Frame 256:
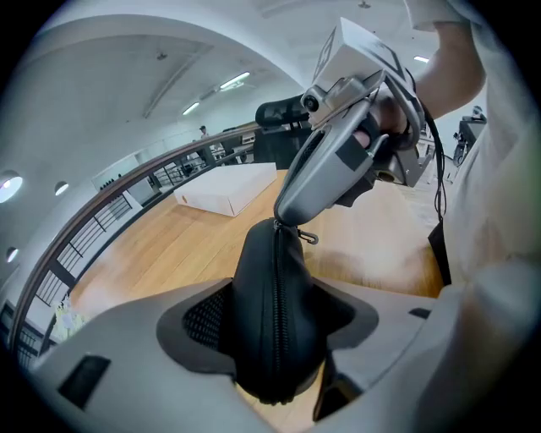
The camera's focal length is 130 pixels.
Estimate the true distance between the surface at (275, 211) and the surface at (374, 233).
roughly 20 centimetres
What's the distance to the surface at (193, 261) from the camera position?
roughly 22 centimetres
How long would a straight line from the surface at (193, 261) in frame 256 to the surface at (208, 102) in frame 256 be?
roughly 626 centimetres
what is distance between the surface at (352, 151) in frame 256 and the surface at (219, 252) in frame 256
roughly 24 centimetres
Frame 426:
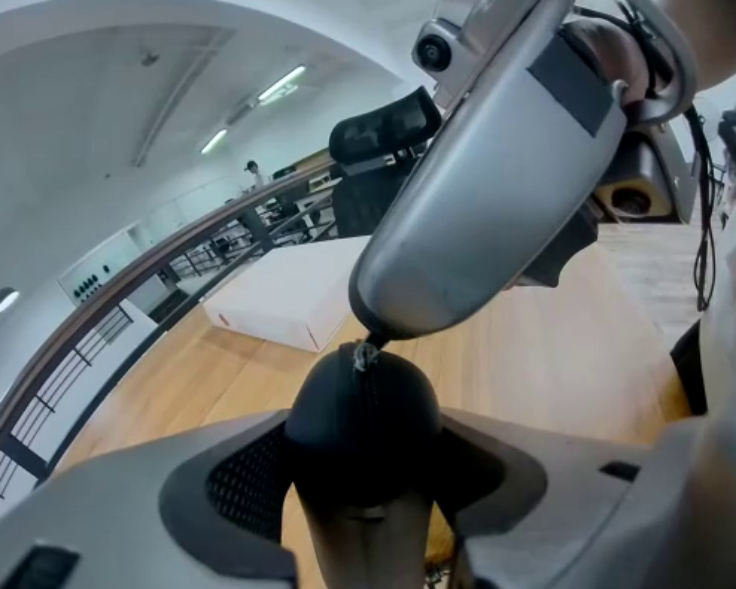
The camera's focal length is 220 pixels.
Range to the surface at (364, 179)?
roughly 70 centimetres
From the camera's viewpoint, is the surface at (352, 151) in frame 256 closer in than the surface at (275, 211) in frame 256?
yep
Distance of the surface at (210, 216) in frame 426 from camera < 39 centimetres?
nope
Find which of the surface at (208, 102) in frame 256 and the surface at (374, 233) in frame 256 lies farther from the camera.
the surface at (208, 102) in frame 256
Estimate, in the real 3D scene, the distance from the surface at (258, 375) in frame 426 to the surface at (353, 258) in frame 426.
roughly 23 centimetres
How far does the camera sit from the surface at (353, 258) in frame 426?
roughly 36 centimetres
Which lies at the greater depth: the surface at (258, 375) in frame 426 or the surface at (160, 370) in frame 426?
the surface at (160, 370) in frame 426
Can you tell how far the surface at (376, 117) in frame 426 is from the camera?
roughly 56 centimetres
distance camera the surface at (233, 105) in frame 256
roughly 379 centimetres
